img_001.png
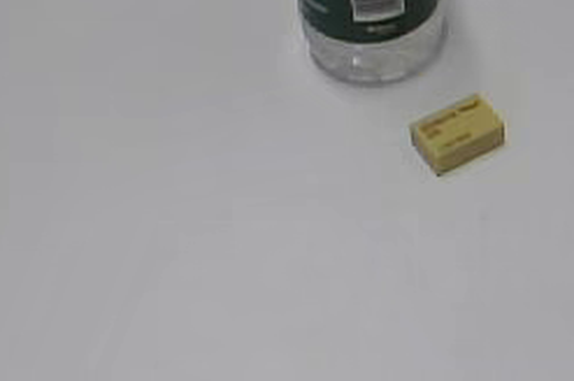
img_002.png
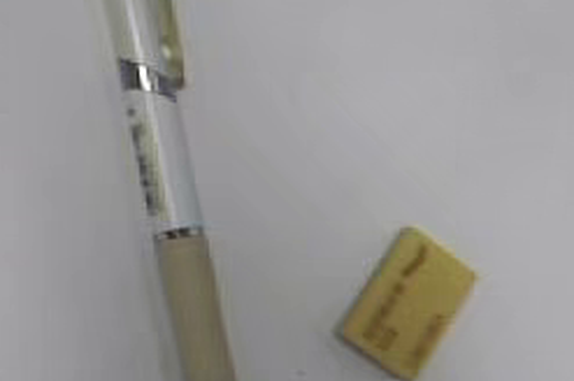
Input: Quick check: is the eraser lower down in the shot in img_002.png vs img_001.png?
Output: yes
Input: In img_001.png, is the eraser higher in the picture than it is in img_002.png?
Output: yes
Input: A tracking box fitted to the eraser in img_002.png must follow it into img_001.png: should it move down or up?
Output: up
